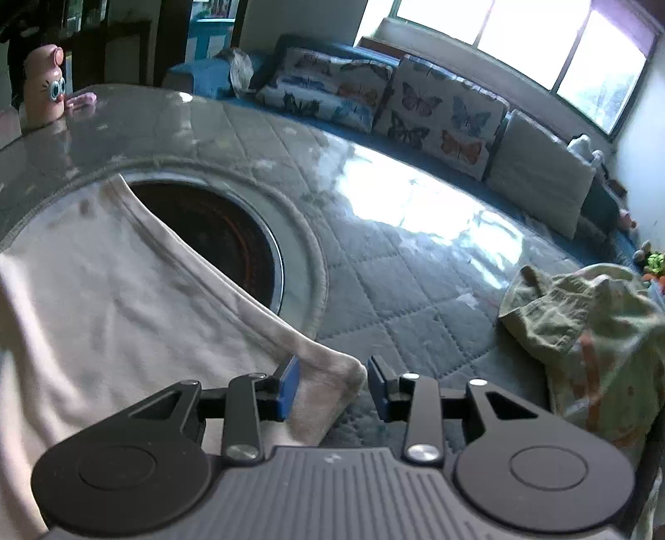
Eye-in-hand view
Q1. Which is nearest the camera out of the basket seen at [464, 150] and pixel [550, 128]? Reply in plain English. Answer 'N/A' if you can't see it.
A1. N/A

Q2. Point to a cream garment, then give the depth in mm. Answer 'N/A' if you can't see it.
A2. [104, 312], 165 millimetres

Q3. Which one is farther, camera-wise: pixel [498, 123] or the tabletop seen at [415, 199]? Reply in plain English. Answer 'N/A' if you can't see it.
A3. The farther one is pixel [498, 123].

